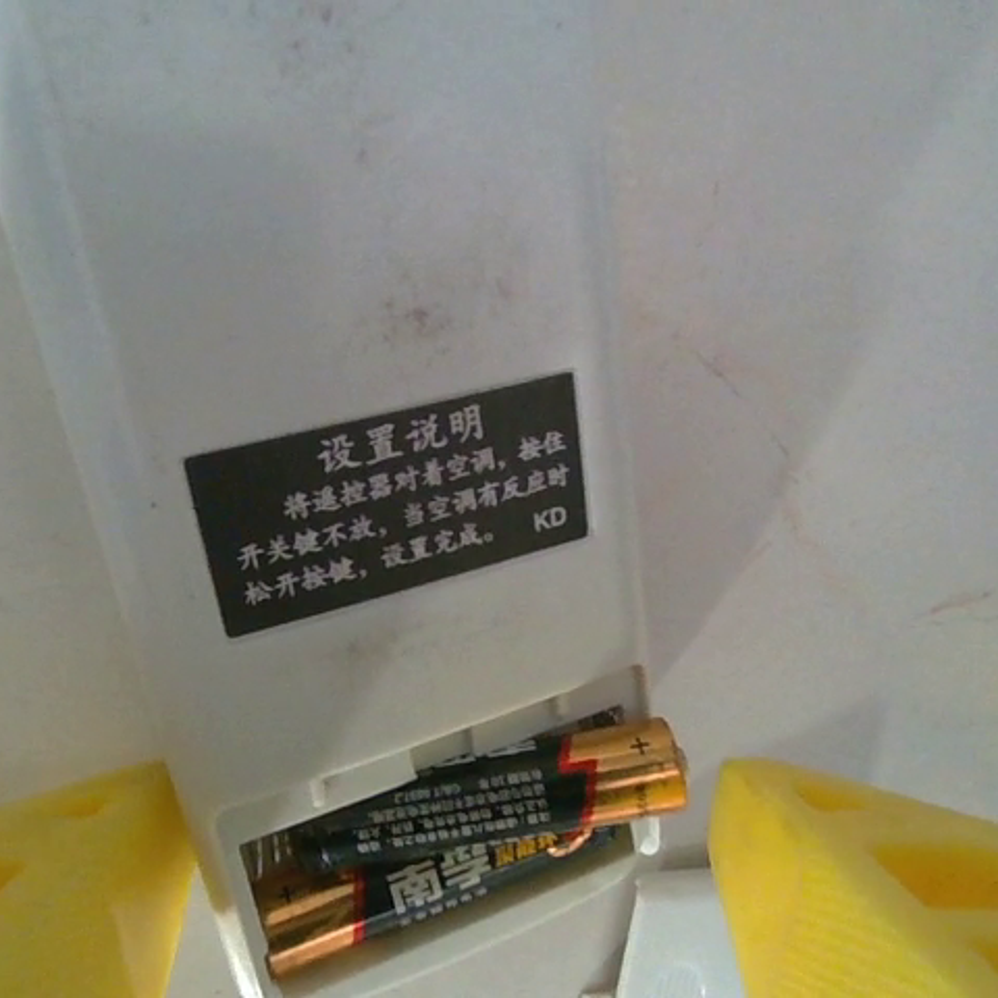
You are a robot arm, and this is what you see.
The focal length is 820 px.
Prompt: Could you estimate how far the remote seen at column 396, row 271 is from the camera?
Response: Around 2.6 in.

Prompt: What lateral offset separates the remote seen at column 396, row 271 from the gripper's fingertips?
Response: 0.2 in left.

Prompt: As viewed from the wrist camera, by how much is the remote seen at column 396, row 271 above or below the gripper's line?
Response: 2.3 in up.

